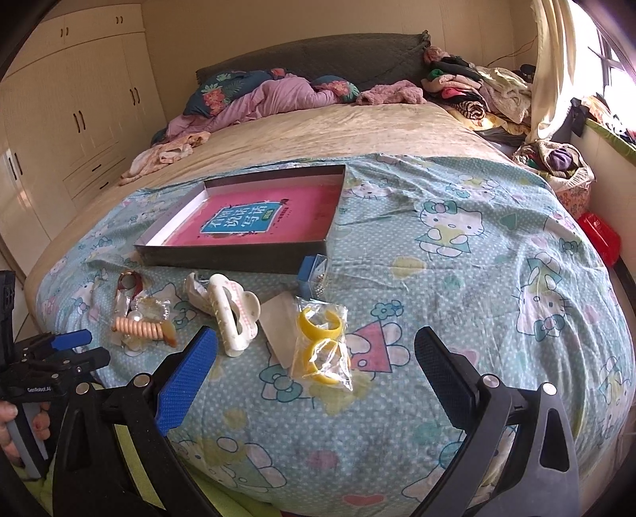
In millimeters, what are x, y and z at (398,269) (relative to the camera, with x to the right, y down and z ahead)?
(85, 8, 241)

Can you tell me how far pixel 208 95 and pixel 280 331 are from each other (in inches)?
61.93

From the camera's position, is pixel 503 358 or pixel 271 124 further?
pixel 271 124

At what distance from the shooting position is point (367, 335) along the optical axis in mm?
201

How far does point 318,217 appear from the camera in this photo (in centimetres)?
33.6

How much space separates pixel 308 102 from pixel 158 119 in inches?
84.57

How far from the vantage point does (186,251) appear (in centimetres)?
27.2

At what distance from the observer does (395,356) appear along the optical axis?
17.9 cm

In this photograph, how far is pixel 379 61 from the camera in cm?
141.9

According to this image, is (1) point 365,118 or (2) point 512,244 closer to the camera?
(2) point 512,244

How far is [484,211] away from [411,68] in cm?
191.0

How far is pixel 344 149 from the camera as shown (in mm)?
585

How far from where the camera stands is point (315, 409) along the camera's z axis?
16.1 centimetres

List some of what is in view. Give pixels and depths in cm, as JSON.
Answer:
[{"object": "bed", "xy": [398, 131], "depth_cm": 68.8}, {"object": "shallow dark box", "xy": [239, 255], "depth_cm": 26.0}, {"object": "pink book", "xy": [258, 219], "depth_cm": 35.4}, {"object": "small blue case", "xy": [312, 275], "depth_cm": 21.5}, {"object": "Hello Kitty quilt", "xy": [497, 278], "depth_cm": 20.4}]

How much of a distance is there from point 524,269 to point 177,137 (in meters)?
1.72

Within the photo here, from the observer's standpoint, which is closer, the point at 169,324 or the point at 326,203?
the point at 169,324

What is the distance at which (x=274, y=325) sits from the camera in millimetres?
218

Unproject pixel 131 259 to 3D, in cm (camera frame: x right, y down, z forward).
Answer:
(-32.5, -0.3, 34.1)
